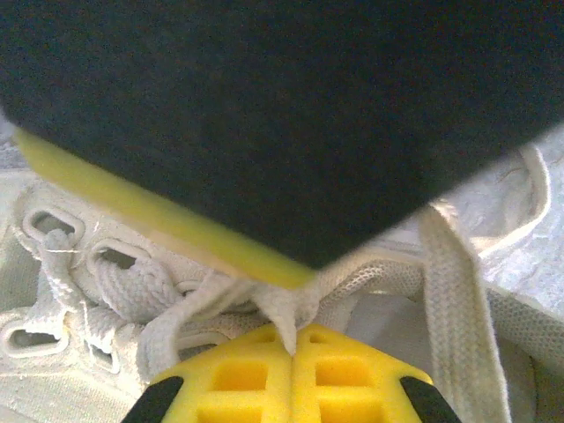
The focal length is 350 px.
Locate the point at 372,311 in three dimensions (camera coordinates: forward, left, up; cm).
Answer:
(12.5, -3.1, -3.6)

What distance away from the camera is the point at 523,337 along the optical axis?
0.334 feet

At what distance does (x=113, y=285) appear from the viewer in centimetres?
9.6

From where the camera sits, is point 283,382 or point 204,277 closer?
point 283,382

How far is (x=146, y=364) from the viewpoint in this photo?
79 mm

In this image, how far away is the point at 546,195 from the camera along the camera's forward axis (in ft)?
0.58

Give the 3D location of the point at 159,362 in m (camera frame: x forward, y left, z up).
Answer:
(0.077, 0.028, -0.034)

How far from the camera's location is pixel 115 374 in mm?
100

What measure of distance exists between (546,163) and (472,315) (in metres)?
0.15

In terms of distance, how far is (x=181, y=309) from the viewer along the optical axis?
0.269 feet

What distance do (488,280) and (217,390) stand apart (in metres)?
0.15

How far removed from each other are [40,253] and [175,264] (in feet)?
0.16

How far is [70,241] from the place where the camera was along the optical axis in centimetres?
11.0

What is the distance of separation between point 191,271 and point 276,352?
35 mm

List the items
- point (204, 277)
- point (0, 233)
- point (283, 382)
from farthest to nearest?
1. point (0, 233)
2. point (204, 277)
3. point (283, 382)

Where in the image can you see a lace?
(283, 308)

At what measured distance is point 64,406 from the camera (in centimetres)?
10.6

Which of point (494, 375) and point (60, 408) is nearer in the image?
point (494, 375)
